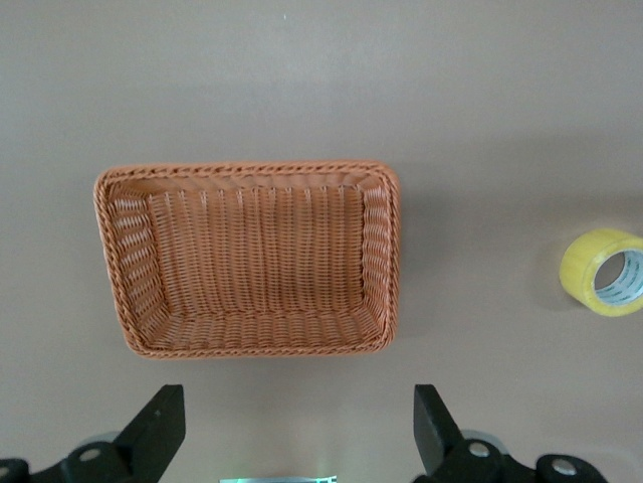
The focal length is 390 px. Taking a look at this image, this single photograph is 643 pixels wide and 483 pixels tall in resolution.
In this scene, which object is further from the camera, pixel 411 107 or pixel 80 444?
pixel 80 444

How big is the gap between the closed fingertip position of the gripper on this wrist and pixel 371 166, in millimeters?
312

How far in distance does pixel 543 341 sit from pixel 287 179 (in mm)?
441

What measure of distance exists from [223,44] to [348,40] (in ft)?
0.47

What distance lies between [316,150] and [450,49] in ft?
0.64

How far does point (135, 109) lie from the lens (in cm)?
46.3

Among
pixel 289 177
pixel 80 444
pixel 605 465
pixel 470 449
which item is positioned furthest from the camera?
pixel 605 465

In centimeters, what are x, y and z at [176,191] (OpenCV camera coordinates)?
(-18.6, -6.8, 48.6)

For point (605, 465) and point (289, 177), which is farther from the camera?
point (605, 465)

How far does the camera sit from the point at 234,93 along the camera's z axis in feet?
1.51

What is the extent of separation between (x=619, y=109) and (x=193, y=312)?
1.995ft

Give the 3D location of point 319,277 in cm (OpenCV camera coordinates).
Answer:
(-0.6, 4.2, 52.7)

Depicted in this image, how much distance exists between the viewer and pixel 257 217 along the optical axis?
50.1cm

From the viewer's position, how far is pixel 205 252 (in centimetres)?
51.3

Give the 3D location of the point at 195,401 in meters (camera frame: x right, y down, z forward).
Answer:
(-0.195, 0.236, 0.585)

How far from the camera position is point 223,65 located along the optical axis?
45.1cm

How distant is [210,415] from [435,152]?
0.50m

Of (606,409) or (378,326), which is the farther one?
(606,409)

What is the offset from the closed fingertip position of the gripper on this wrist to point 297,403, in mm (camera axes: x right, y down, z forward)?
(-30, 176, 426)

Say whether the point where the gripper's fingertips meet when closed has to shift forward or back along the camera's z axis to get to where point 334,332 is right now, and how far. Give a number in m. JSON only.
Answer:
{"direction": "forward", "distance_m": 0.347}

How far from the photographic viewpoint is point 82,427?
59.4 centimetres

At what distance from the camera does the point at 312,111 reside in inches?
18.44

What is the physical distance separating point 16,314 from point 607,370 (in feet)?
2.84

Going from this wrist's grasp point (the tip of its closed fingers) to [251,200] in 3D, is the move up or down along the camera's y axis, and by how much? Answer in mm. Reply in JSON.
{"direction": "up", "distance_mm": 119}

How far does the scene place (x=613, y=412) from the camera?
0.61 meters

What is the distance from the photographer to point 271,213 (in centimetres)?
49.9

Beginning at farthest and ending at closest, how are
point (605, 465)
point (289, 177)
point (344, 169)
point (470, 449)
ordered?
point (605, 465) > point (289, 177) > point (344, 169) > point (470, 449)
